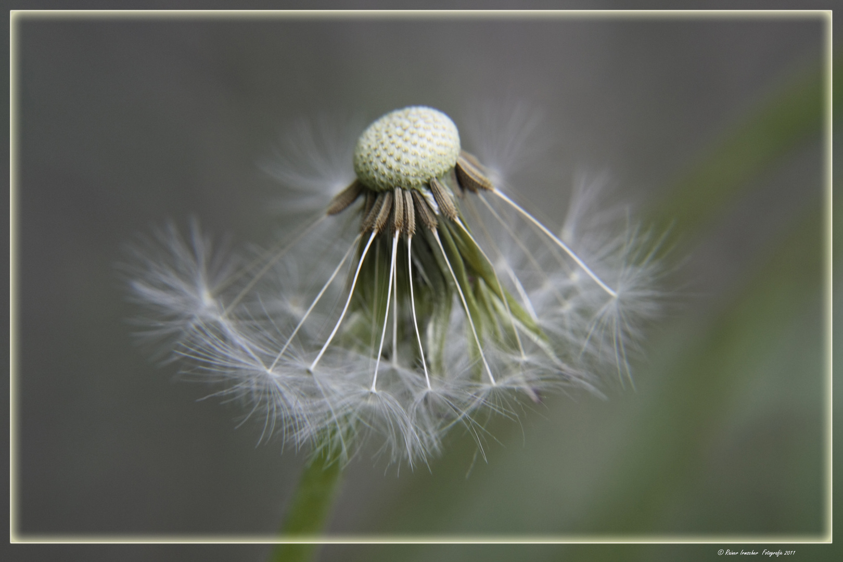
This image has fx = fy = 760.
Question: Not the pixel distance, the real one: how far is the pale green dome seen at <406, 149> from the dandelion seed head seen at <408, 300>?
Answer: 12 mm

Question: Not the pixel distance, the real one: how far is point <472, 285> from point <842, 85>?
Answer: 51 mm

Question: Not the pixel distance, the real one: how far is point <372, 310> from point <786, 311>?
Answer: 53 mm

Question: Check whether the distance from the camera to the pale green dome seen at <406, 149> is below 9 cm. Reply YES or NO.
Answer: YES

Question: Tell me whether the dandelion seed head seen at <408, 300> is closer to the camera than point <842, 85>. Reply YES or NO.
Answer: YES

